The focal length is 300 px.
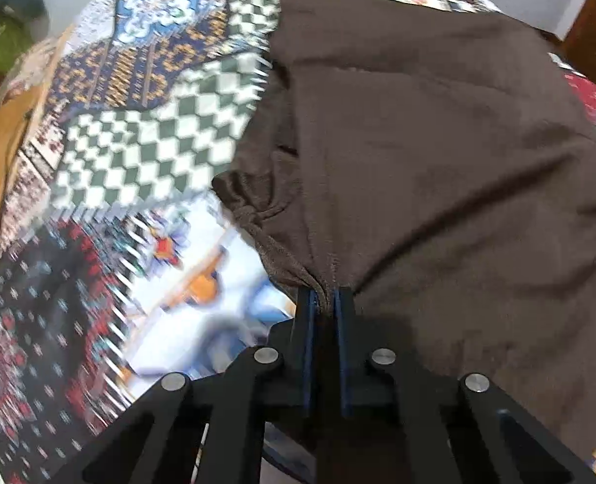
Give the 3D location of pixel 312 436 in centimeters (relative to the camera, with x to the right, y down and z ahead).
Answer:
(0.4, 7.8, 10.2)

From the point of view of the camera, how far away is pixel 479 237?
0.403 feet

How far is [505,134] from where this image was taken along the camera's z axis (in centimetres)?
13.5

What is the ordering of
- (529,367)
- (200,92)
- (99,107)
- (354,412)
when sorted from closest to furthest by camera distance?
(354,412) → (529,367) → (200,92) → (99,107)

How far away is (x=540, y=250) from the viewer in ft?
0.384

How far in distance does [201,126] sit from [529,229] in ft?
0.691

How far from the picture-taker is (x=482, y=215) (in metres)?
0.125

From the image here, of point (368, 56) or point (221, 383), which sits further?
point (368, 56)

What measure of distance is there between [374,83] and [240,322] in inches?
5.69

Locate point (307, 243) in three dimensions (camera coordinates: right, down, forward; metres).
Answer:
(0.004, 0.001, 0.128)

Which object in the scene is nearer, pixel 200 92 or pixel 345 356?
pixel 345 356

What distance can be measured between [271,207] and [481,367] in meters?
0.119

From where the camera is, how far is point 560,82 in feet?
0.503

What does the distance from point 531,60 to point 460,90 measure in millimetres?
104

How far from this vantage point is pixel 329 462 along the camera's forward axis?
0.310ft

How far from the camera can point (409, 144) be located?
0.136 meters

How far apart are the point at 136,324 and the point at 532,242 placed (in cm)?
20.7

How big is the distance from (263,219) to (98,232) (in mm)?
128

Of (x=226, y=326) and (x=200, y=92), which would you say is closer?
(x=226, y=326)

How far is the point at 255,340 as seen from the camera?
0.427 feet

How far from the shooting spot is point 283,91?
0.523 feet

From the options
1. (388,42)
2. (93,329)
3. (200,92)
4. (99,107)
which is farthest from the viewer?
(99,107)

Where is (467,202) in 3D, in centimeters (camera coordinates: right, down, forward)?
(8.0, -1.8, 12.6)
